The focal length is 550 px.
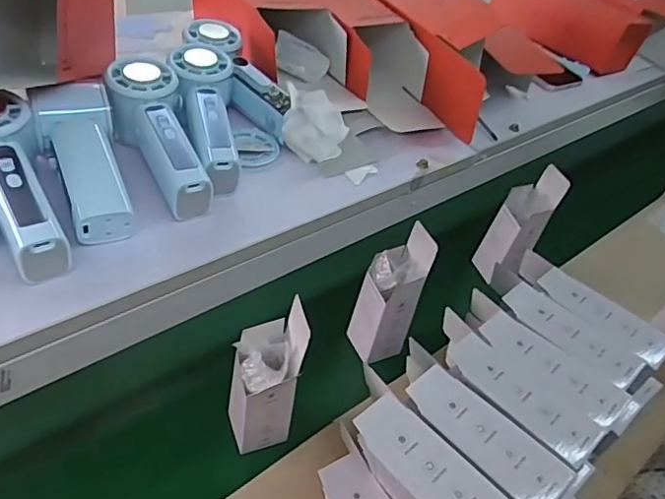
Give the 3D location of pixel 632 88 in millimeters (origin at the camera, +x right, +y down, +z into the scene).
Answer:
(461, -248, 852)

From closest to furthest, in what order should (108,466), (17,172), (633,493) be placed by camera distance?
(17,172)
(108,466)
(633,493)

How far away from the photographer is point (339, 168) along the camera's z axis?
0.516 m

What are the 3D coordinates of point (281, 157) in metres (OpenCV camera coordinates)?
(-0.047, -0.085, 0.512)

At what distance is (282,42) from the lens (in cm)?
62.4

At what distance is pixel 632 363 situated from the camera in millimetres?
735

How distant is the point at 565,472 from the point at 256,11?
57.6cm

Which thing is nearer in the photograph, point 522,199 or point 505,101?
point 505,101

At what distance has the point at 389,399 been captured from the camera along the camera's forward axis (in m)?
0.642

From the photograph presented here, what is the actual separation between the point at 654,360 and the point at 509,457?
278 mm

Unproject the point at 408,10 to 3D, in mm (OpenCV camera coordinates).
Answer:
(82, -260, 601)

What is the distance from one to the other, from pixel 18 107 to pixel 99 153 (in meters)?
0.061

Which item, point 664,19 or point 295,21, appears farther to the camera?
point 664,19

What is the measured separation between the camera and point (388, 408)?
0.635 m

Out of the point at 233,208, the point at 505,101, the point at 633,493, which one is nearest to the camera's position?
the point at 233,208

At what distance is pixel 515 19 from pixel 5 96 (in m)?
0.765

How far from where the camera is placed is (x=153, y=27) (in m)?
0.661

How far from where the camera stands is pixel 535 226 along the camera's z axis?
40.52 inches

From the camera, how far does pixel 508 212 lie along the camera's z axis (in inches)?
41.23

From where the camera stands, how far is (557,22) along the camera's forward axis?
0.824 m

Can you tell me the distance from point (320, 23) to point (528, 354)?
1.587 ft

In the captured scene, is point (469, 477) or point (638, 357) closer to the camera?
point (469, 477)

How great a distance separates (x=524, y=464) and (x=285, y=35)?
54.0 cm
